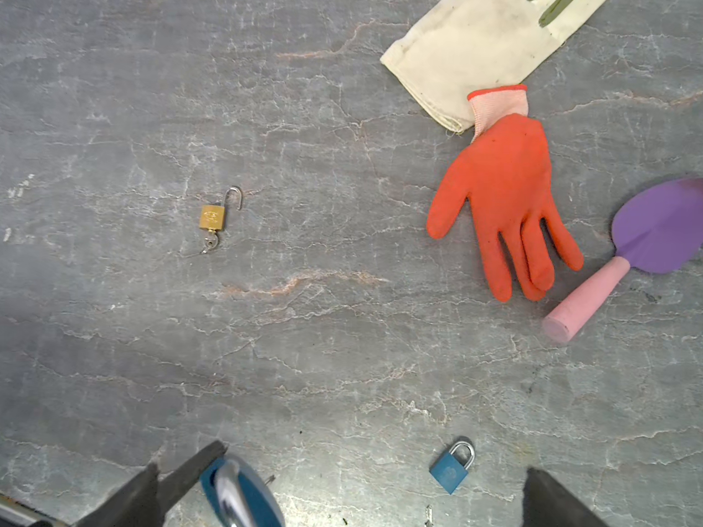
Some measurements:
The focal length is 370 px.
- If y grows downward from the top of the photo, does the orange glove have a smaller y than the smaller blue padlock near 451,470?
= yes
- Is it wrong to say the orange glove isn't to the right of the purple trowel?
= no
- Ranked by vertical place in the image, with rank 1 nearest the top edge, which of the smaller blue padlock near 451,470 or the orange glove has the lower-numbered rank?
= the orange glove
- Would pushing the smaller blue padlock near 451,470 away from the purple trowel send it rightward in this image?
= no
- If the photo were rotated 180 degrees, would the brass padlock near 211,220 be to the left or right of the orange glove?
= right
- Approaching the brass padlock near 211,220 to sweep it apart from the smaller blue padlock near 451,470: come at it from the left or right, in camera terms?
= right
